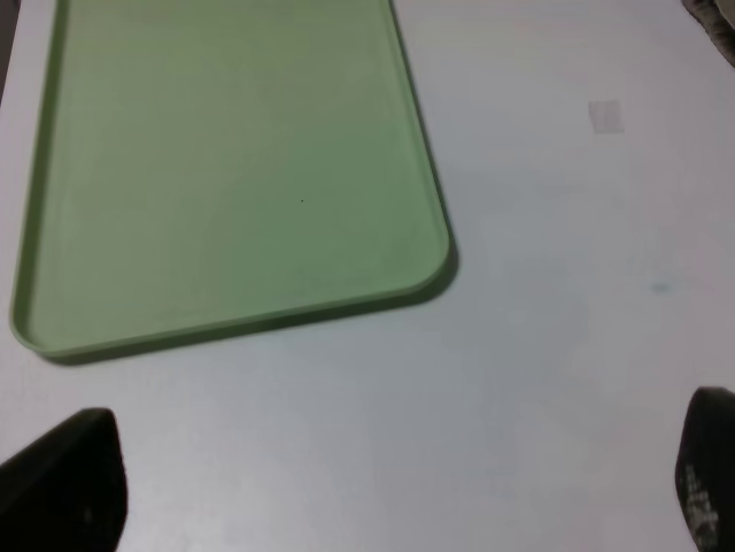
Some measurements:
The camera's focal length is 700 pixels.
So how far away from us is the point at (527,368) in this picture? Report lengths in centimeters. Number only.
36.2
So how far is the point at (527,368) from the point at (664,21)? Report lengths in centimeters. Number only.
28.3
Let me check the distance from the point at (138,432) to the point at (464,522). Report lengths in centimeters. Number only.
16.9
